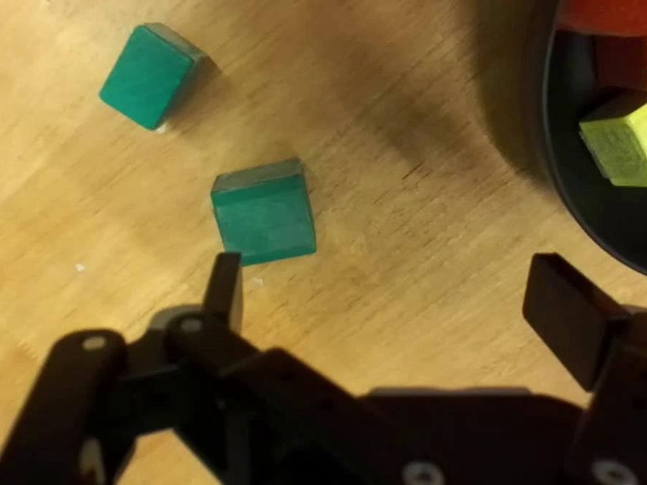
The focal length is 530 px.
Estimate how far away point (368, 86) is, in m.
0.235
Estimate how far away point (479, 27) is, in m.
0.225
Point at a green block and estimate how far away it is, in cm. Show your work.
Position in the image: (146, 77)
Endpoints: (119, 56), (183, 93)
Apparent size = √((183 − 119)² + (93 − 56)²) = 74 px
True size ≈ 2.6 cm
Depth = focal length × true size / apparent size = 530 × 2.6 / 74 = 18.6 cm
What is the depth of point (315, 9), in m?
0.222
